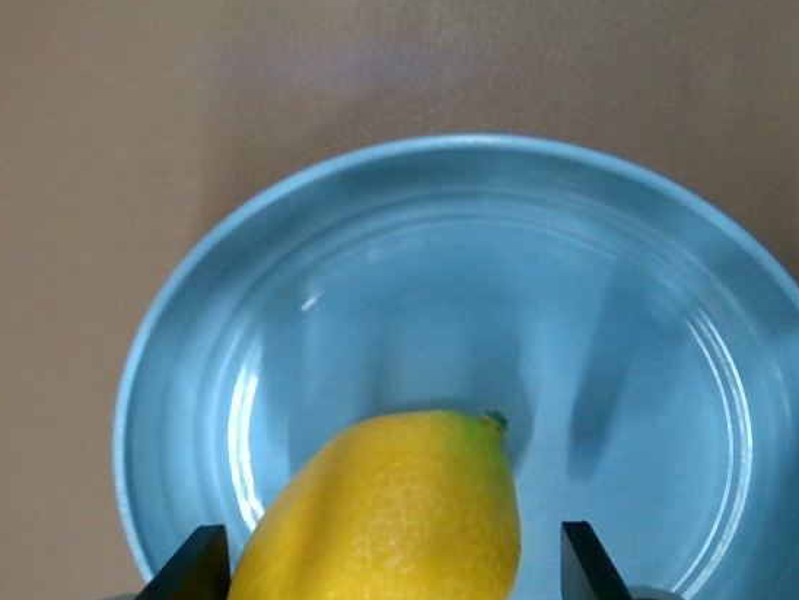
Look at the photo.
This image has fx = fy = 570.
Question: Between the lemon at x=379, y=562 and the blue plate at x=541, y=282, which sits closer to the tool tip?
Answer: the lemon

